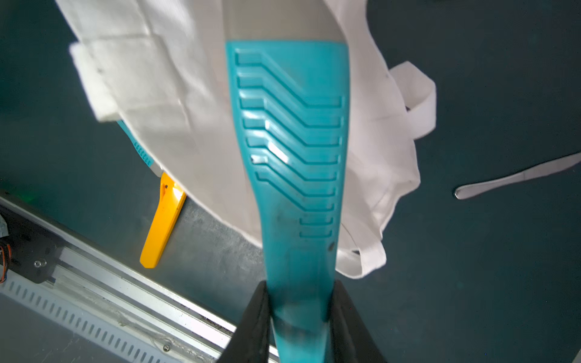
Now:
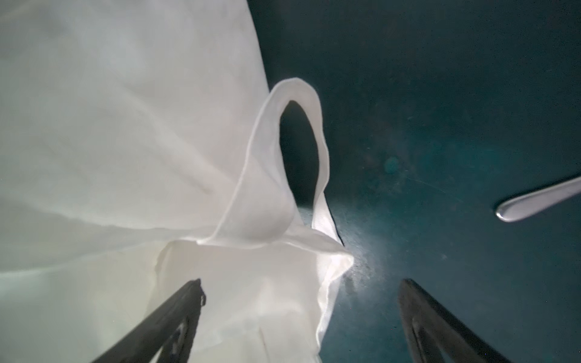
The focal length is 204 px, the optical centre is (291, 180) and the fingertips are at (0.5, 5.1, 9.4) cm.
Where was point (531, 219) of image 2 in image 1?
[472, 198]
